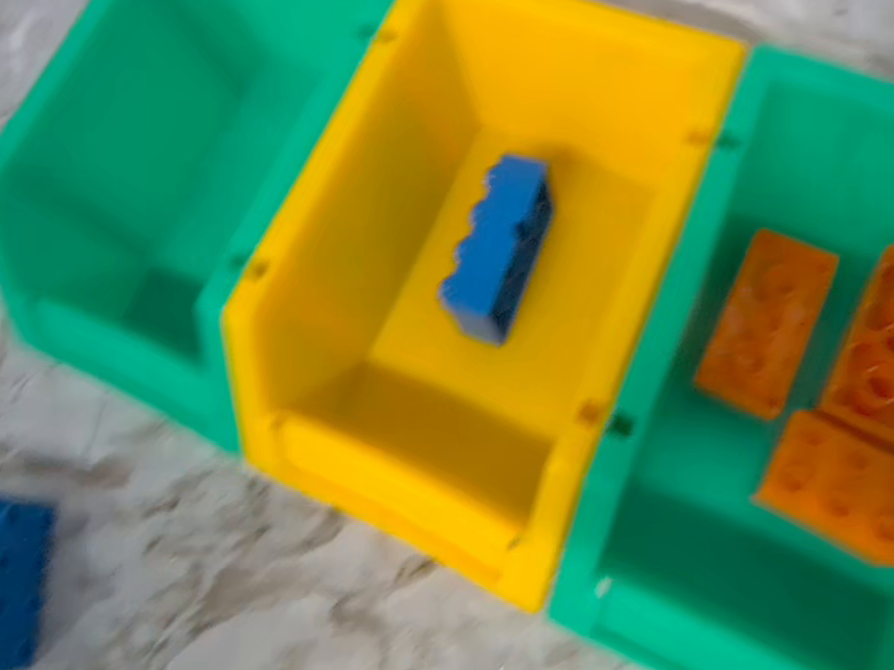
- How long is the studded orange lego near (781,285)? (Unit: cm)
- around 6.6 cm
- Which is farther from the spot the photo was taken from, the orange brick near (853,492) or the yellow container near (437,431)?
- the yellow container
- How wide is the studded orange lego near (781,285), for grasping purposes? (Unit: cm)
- around 3.3 cm
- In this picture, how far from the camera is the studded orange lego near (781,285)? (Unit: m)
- around 0.248 m
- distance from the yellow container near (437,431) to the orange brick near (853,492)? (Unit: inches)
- around 6.1 in
